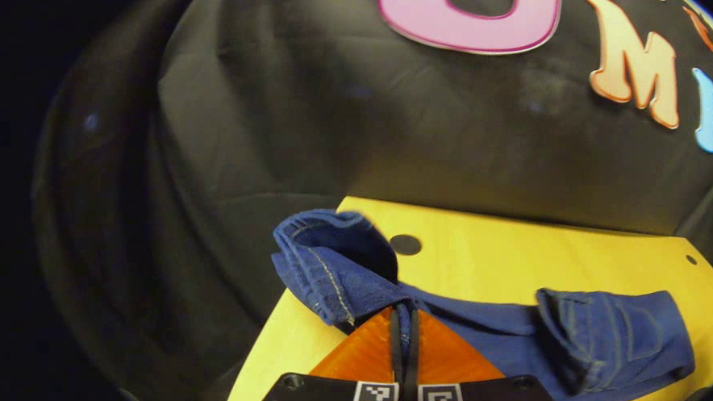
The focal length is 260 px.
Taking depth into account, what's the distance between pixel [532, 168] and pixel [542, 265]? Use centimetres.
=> 20.4 centimetres
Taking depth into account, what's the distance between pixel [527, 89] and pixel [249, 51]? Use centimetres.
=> 50.1 centimetres
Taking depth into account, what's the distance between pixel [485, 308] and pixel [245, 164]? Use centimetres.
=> 53.0 centimetres
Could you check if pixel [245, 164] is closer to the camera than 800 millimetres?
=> Yep
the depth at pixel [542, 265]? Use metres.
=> 0.350 metres
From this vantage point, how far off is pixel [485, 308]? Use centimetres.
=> 26.8 centimetres
